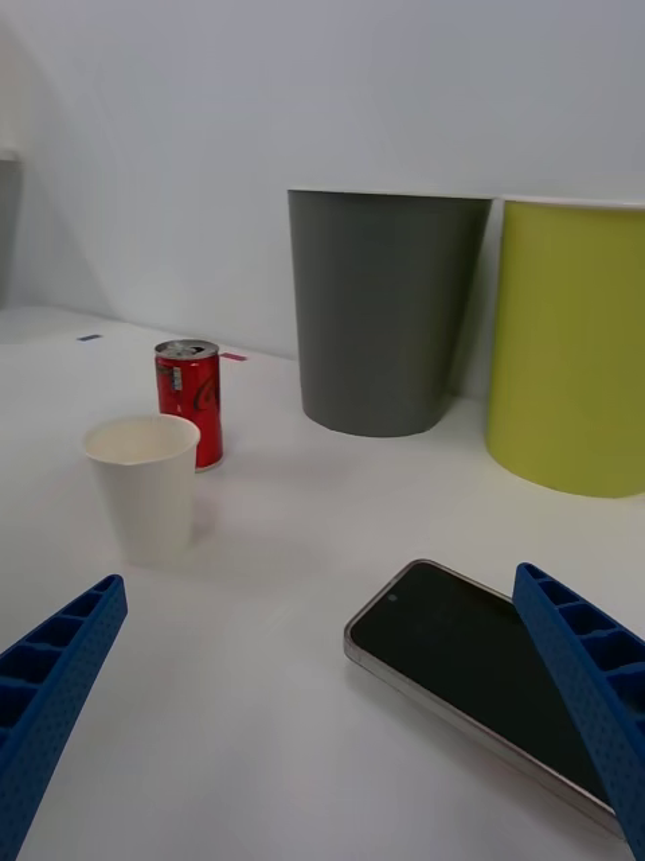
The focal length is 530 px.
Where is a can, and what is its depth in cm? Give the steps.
Pixel: (187, 378)
Edges: (158, 406), (219, 403)
Span in the image = sqrt((219 - 158)^2 + (406 - 403)^2) = 61 px
Real span ≈ 4.9 cm
Distance = focal length * real span / span in the image = 530 * 4.9 / 61 = 42.6 cm
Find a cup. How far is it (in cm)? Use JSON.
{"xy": [147, 479], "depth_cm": 30.7}
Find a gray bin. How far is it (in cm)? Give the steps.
Pixel: (379, 306)
Edges: (379, 436), (390, 196)
Span in the image = sqrt((390 - 379)^2 + (436 - 196)^2) = 240 px
Real span ≈ 22.5 cm
Distance = focal length * real span / span in the image = 530 * 22.5 / 240 = 49.7 cm
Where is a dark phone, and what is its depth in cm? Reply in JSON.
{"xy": [473, 650], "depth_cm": 24.4}
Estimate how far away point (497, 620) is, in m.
0.261
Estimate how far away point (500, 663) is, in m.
0.237
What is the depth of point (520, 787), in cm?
22.5
